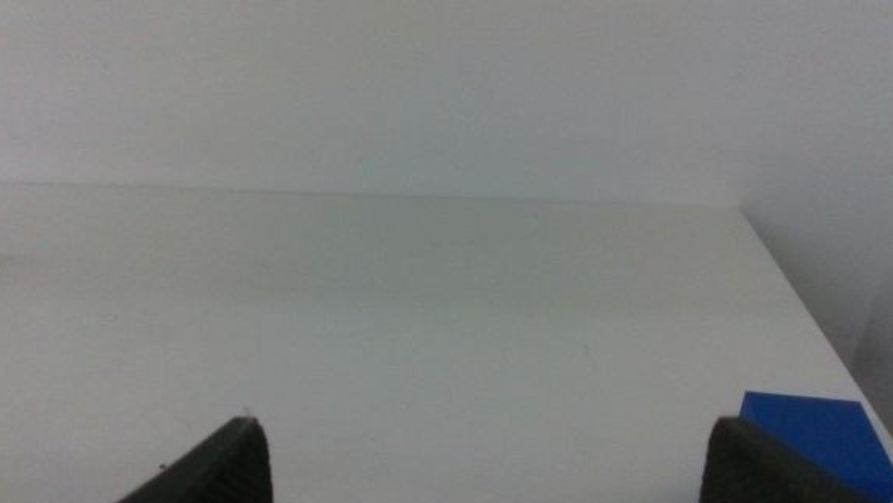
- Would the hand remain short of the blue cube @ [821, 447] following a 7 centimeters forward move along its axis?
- Yes.
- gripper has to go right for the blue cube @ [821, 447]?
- Yes.
